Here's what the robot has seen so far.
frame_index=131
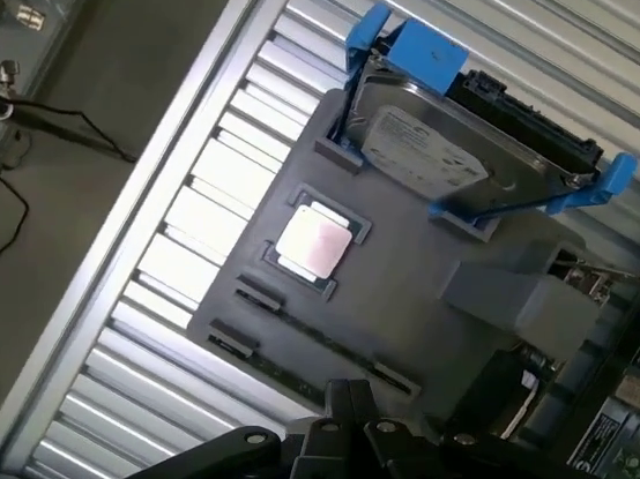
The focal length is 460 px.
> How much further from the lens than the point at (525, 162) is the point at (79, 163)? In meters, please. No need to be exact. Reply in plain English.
I'd say 1.02 metres.
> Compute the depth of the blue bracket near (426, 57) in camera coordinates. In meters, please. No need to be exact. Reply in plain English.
Around 0.17 metres.
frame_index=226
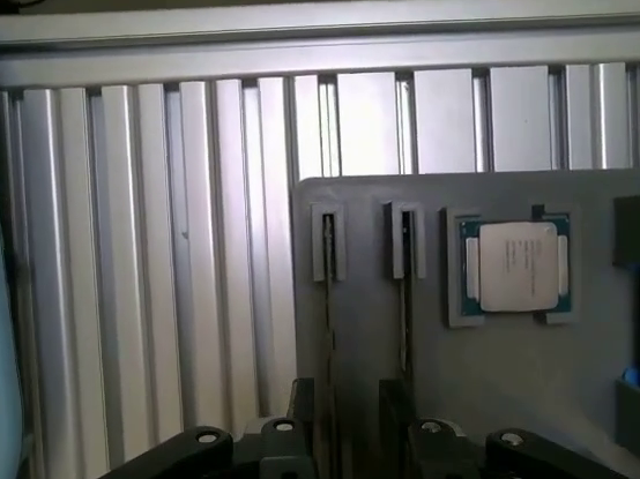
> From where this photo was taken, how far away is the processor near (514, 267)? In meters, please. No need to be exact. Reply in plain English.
Roughly 0.22 metres from the viewpoint.
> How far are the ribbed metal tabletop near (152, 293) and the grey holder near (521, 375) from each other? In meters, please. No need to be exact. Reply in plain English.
Roughly 0.19 metres in a straight line.
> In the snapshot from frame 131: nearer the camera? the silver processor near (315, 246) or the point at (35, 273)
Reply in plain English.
Going with the silver processor near (315, 246).
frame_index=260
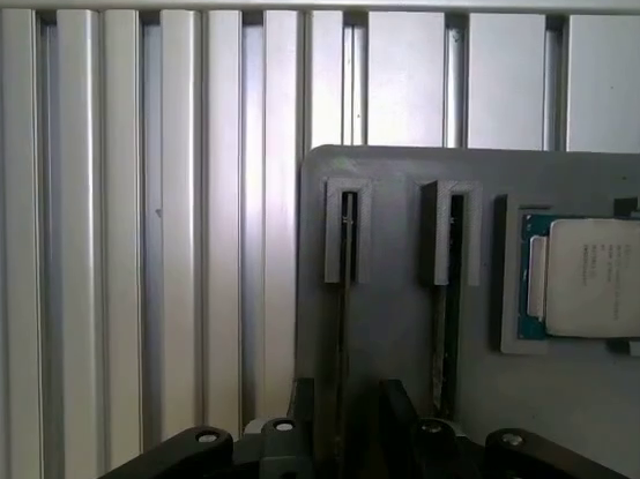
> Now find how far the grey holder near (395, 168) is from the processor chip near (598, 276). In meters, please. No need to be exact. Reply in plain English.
Best guess: 0.08 metres.
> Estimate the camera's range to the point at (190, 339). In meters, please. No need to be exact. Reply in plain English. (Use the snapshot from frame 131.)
About 0.33 metres from the camera.
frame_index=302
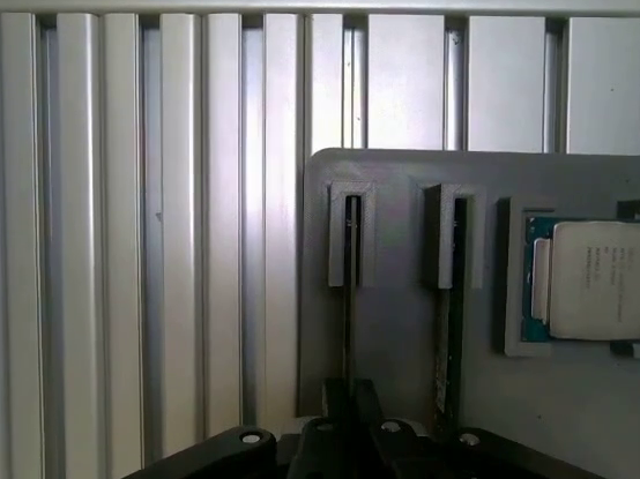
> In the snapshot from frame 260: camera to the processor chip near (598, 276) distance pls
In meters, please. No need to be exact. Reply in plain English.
Around 0.16 metres.
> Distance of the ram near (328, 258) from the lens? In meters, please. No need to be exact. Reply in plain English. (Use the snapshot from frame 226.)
That's 0.20 metres.
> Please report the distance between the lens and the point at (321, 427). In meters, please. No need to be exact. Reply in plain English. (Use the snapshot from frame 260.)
I'd say 0.17 metres.
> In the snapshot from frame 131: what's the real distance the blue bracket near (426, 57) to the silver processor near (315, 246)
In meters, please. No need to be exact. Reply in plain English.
I get 0.16 metres.
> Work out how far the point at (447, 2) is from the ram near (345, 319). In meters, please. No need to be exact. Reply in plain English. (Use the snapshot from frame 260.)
Best guess: 0.13 metres.
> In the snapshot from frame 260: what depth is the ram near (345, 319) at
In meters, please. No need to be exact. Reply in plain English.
The depth is 0.17 metres.
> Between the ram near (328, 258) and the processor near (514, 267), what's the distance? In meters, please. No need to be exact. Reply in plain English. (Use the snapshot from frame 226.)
They're about 0.09 metres apart.
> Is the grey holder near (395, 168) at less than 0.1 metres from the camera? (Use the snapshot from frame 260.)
no
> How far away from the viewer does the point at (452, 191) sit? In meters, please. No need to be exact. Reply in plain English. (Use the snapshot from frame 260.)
About 0.15 metres.
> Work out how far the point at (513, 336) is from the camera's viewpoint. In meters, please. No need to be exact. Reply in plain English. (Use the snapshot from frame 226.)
About 0.23 metres from the camera.
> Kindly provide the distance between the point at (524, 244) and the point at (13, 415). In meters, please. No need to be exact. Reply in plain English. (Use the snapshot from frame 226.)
0.25 metres or so.
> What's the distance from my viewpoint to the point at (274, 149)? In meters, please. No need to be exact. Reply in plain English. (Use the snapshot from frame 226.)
0.24 metres, roughly.
